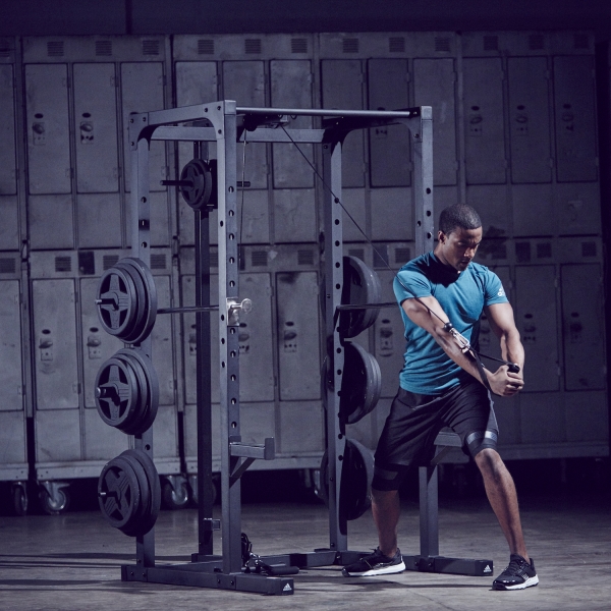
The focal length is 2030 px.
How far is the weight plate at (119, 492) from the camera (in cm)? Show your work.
Opposite edges: (116, 457), (120, 528)
Physical size ≈ 34.0 cm
Apparent size = sqrt((120 - 116)^2 + (528 - 457)^2) = 71 px
Depth = focal length * physical size / apparent size = 2030 * 34.0 / 71 = 972.1 cm
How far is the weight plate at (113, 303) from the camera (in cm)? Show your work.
Opposite edges: (117, 265), (114, 336)
Physical size ≈ 33.9 cm
Apparent size = sqrt((117 - 114)^2 + (336 - 265)^2) = 71 px
Depth = focal length * physical size / apparent size = 2030 * 33.9 / 71 = 969.3 cm
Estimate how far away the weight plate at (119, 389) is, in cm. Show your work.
Opposite edges: (126, 356), (107, 424)
Physical size ≈ 33.6 cm
Apparent size = sqrt((126 - 107)^2 + (424 - 356)^2) = 71 px
Depth = focal length * physical size / apparent size = 2030 * 33.6 / 71 = 960.7 cm
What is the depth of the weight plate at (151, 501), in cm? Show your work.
Opposite edges: (141, 450), (141, 535)
Physical size ≈ 39.4 cm
Apparent size = 535 - 450 = 85 px
Depth = focal length * physical size / apparent size = 2030 * 39.4 / 85 = 941.0 cm
